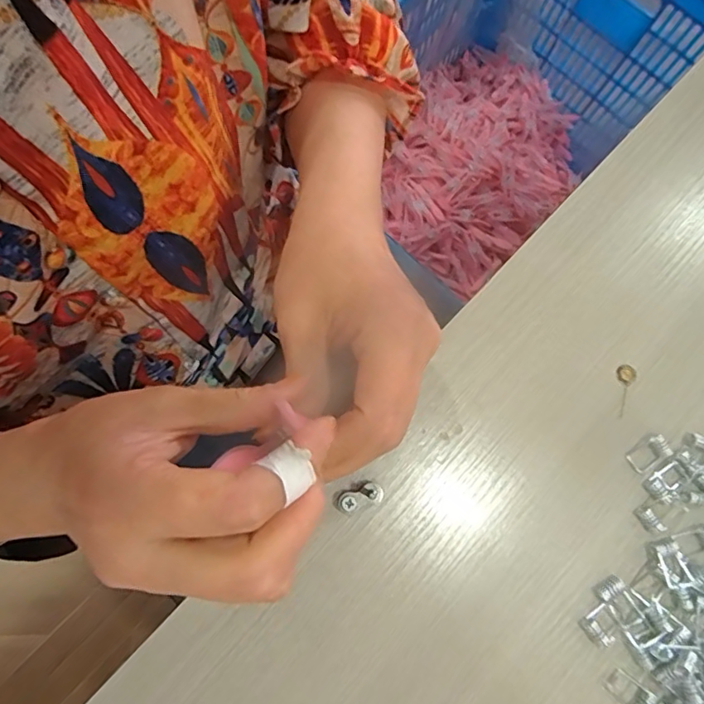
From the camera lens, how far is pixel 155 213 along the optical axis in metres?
0.247

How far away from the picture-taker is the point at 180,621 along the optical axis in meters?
0.265

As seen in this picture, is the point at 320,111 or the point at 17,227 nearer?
the point at 17,227

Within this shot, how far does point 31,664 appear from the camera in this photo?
0.898m

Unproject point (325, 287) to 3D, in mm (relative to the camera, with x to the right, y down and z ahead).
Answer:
(-11, -26, 212)

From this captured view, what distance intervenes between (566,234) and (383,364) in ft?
0.617

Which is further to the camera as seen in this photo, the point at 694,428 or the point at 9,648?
the point at 9,648

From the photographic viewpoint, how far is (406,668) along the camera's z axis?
26.8 centimetres

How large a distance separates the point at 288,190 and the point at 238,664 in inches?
14.59

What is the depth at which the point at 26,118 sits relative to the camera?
19.1 cm

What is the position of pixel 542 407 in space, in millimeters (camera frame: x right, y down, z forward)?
(109, 32, 295)

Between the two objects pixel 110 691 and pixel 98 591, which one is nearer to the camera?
pixel 110 691

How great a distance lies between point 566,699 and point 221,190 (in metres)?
0.322

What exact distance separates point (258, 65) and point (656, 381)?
28.3 centimetres

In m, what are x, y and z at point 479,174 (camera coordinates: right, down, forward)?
(0.229, -0.318, 0.928)

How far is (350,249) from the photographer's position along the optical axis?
8.70 inches

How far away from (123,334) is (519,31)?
1062 mm

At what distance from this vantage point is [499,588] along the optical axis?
0.276 m

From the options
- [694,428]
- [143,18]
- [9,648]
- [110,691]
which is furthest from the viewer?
[9,648]

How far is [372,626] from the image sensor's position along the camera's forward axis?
0.270 metres

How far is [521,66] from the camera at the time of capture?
1.050 metres

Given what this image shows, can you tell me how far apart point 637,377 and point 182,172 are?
0.888 feet

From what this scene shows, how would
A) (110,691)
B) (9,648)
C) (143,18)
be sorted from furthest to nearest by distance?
(9,648), (110,691), (143,18)
